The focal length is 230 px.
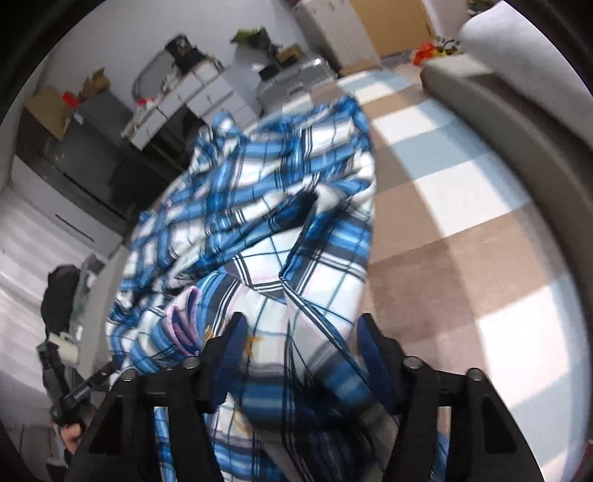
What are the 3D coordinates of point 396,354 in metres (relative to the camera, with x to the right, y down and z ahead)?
(0.036, 0.039, 0.078)

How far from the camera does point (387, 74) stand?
0.289 m

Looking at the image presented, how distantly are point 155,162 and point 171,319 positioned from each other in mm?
1997

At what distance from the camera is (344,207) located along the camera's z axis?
0.149 meters

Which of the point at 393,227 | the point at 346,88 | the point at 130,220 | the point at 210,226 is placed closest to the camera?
the point at 393,227

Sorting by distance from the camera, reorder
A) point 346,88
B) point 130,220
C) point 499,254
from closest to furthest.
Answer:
point 499,254 < point 346,88 < point 130,220

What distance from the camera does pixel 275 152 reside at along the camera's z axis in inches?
9.89

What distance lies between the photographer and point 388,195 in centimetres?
17.3

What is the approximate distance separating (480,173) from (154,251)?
382 millimetres

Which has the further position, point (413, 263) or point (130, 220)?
point (130, 220)

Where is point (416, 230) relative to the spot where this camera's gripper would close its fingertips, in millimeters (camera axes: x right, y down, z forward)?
(79, -53, 18)

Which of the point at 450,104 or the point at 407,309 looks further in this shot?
the point at 450,104

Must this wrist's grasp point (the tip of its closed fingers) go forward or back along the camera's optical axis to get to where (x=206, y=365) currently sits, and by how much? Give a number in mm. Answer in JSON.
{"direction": "back", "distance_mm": 57}

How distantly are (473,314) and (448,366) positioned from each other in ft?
0.111

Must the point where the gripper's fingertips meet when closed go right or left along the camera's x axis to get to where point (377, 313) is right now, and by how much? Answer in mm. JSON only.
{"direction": "right", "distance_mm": 45}

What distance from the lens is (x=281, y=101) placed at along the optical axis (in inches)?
43.40

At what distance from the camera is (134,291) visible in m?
0.286

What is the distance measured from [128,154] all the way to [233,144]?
5.957 ft

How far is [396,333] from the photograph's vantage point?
4.88 inches

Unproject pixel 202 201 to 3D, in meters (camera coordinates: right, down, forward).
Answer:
(-0.120, -0.063, 0.248)

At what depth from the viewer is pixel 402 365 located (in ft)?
0.233

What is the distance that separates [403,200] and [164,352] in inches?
9.25

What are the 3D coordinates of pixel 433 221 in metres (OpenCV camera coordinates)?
(0.093, -0.023, 0.144)

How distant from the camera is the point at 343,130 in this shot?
21.8cm

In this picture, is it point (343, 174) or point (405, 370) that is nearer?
point (405, 370)

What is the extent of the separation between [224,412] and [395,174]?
245 mm

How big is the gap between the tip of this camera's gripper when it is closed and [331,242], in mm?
50
